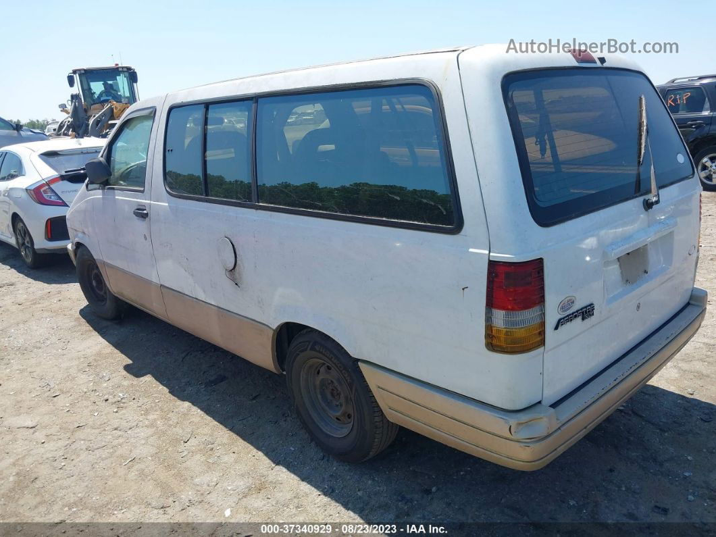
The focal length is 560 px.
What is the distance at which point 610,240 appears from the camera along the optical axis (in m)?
2.51

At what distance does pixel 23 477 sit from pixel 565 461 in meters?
3.17

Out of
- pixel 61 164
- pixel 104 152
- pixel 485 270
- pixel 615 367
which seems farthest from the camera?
pixel 61 164

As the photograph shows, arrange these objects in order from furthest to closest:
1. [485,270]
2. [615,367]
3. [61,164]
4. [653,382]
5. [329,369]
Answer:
[61,164], [653,382], [329,369], [615,367], [485,270]

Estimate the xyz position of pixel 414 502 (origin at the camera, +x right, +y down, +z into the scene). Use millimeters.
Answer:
(291, 1211, 2900)

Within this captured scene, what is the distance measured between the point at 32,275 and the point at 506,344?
24.1ft

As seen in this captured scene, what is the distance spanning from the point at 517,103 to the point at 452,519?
1974mm

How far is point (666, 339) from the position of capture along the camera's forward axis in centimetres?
295

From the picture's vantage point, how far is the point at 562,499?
2840 mm

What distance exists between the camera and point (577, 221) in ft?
7.80

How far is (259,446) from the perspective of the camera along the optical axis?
3.51 meters

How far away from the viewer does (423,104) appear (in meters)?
2.46

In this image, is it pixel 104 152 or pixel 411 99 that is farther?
pixel 104 152

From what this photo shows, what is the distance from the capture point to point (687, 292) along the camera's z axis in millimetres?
3293

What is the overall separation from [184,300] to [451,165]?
7.97ft

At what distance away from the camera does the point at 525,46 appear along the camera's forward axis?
104 inches

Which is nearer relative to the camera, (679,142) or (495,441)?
(495,441)

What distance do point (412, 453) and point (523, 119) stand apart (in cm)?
200

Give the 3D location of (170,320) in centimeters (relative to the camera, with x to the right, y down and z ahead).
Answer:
(-146, 40, 436)

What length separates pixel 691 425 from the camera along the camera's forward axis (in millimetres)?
3346

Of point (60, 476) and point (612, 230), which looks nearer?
point (612, 230)

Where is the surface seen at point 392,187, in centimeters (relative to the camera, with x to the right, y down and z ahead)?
(16, -37, 259)

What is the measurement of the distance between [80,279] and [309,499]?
13.0 ft
